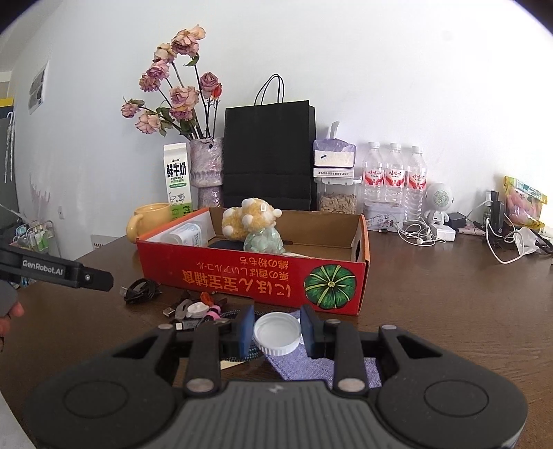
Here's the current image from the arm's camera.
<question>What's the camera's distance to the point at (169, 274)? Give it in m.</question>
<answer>around 0.351 m</answer>
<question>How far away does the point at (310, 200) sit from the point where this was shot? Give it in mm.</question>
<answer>around 657 mm</answer>
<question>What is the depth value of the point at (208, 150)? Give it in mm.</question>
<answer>around 687 mm</answer>
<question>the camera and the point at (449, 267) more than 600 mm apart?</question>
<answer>nope</answer>
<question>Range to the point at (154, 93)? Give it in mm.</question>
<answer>around 791 mm</answer>
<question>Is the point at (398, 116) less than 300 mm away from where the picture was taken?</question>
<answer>nope</answer>
